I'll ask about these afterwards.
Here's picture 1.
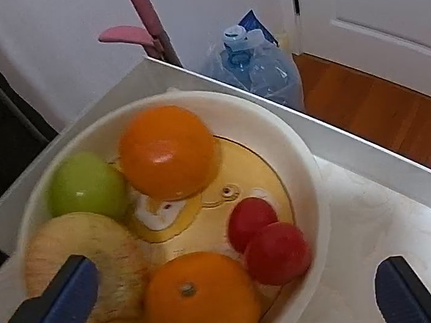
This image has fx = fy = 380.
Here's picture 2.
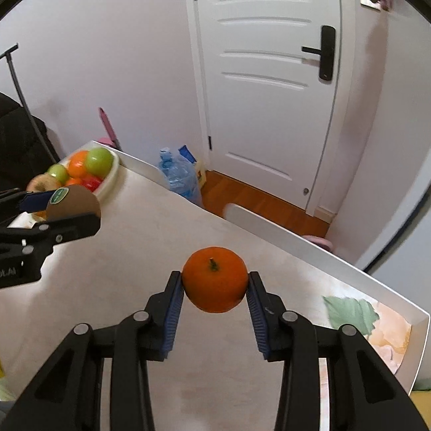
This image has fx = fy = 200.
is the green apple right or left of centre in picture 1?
Left
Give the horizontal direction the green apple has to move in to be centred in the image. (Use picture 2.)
Right
